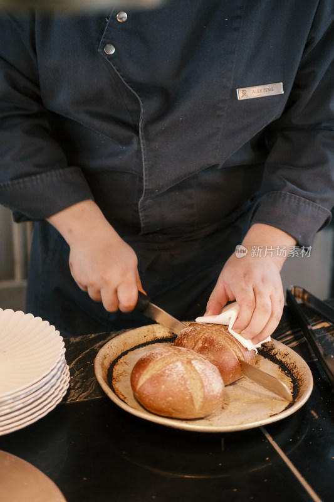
the metal name tag at pixel (260, 91) vs the round bread roll at pixel (177, 383), which is further away the metal name tag
the knife at pixel (245, 366) vs pixel (255, 238), which is further away pixel (255, 238)
pixel (140, 400) vs pixel (150, 208), which is further away pixel (150, 208)
What's the depth to the white folded napkin at pixel (229, 322)? 102.9 centimeters
What distance separates pixel (150, 208) from the round bread roll at pixel (177, 383)? 37.9 centimeters
I'd like the distance from the camera to pixel (160, 368). 91.4 centimeters
